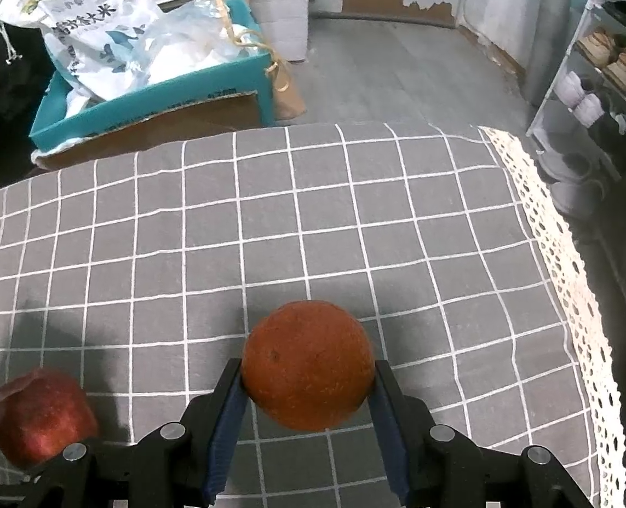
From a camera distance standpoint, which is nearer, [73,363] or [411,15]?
[73,363]

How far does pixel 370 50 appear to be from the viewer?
3.567ft

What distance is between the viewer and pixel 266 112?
457 millimetres

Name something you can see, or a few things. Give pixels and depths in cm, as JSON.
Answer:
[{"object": "orange", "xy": [308, 366], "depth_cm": 9.1}]

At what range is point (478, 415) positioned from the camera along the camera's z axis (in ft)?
0.54

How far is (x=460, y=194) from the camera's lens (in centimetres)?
23.0

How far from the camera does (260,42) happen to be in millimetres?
366

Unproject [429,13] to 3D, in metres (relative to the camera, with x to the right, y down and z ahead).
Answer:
(0.555, -1.174, 1.255)

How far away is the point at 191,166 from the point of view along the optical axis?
238mm

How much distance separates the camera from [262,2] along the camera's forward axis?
2.602ft

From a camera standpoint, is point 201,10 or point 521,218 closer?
point 521,218

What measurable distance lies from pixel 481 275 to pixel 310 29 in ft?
4.46

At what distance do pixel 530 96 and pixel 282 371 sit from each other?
1.37 meters

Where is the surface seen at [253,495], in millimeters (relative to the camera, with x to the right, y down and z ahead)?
(-33, 132, 149)

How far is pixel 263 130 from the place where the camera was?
0.817 ft

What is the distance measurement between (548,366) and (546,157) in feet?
2.92

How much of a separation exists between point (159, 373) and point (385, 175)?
0.668ft

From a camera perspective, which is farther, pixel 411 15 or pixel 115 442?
pixel 411 15
